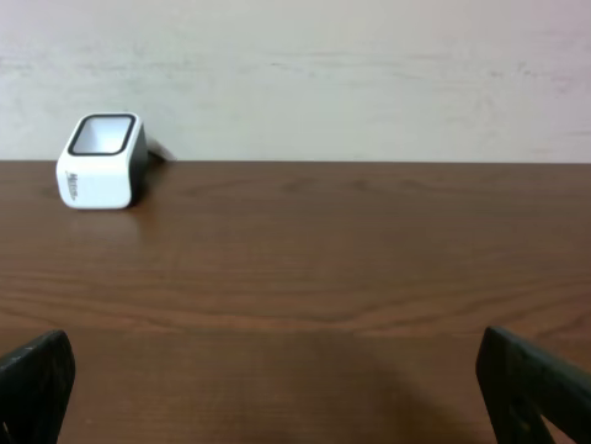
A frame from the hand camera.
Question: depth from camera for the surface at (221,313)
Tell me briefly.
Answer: Close to 13.2 in.

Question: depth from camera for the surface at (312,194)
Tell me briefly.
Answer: Close to 20.8 in.

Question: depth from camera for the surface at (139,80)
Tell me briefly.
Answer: Close to 21.7 in.

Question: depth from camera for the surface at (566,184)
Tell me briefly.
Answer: Close to 22.4 in.

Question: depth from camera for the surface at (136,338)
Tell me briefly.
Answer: Close to 12.2 in.

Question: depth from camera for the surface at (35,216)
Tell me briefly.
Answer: Close to 18.3 in.

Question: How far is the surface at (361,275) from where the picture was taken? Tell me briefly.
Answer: Around 15.2 in.

